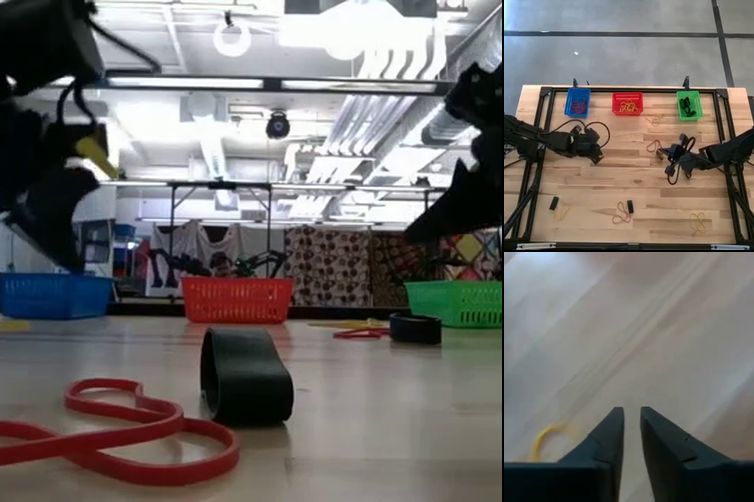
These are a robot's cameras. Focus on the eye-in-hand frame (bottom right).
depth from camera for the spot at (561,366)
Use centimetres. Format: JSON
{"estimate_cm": 17.3}
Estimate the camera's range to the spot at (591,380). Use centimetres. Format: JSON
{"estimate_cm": 16.7}
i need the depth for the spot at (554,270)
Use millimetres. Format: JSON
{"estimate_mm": 196}
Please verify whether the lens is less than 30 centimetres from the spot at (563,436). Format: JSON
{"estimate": true}
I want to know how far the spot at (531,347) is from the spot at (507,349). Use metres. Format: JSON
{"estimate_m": 0.023}
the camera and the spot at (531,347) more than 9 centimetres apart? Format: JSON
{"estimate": true}
